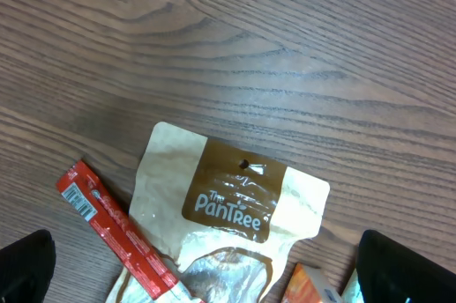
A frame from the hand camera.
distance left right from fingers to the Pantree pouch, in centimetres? Close to 1.8 cm to the right.
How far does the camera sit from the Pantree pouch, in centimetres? It's 21.9 cm away.
